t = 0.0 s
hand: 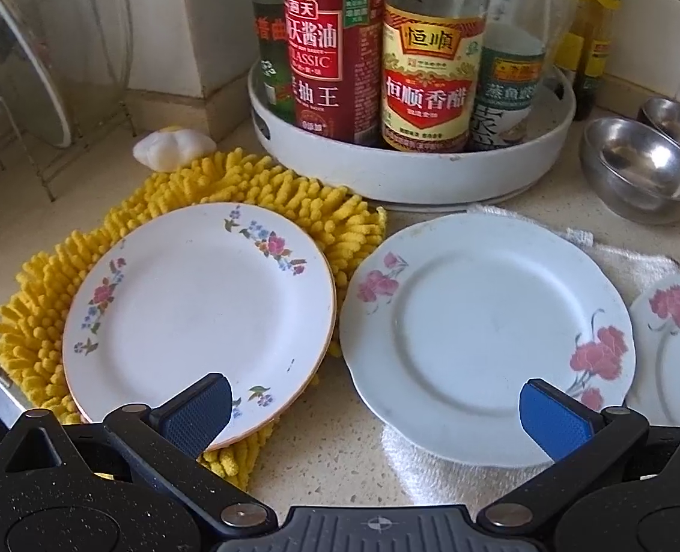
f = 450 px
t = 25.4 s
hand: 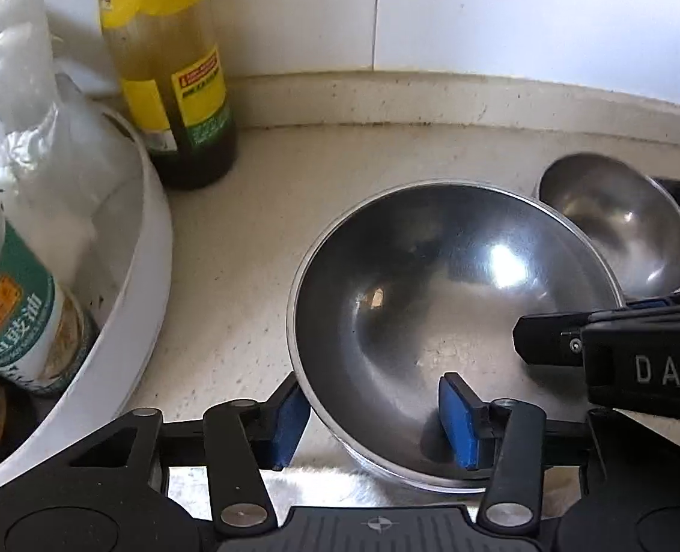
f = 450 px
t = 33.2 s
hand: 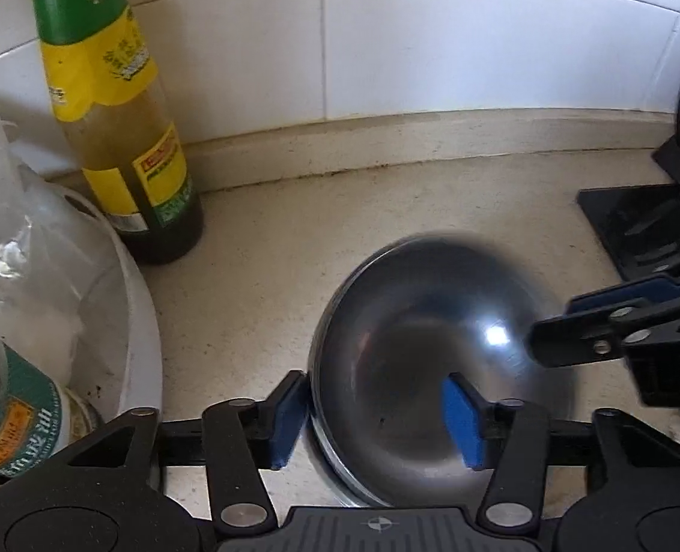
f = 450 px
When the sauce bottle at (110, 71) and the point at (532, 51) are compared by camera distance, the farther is the point at (532, 51).
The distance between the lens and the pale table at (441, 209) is 33.8 cm.
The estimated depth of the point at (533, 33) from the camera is 28.6 cm.
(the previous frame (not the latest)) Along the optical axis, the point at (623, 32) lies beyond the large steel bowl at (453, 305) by 10.9 cm.
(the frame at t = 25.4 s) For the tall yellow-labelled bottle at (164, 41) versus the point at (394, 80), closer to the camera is the tall yellow-labelled bottle at (164, 41).
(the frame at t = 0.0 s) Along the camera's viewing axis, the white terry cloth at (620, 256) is 28.2 cm out.
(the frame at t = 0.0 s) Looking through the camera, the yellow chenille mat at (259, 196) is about 32.3 cm away.
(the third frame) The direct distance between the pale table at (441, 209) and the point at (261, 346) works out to 17.0 cm.
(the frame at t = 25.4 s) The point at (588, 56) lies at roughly 29.4 cm from the camera.
